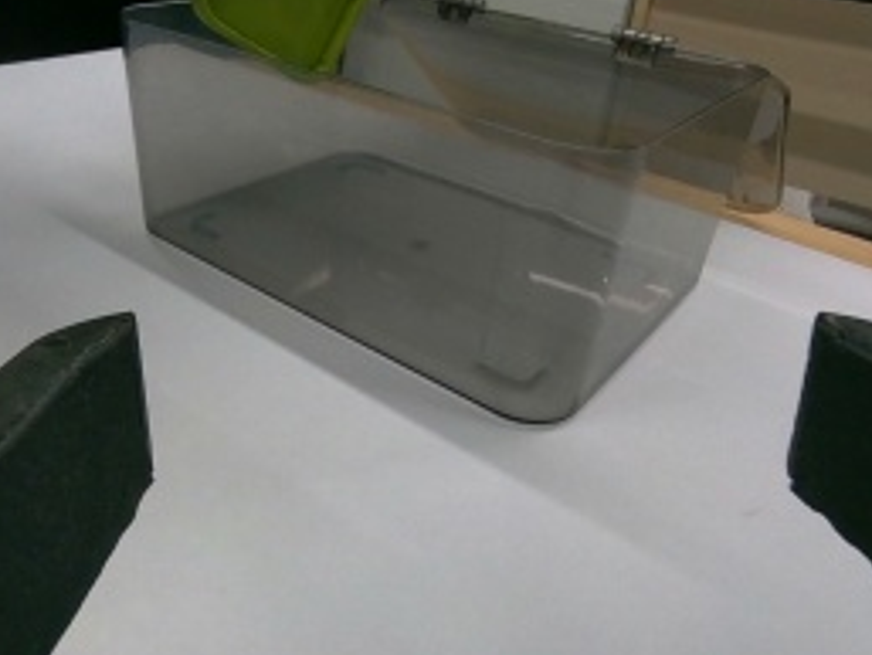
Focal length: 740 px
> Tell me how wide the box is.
Roughly 244 millimeters.
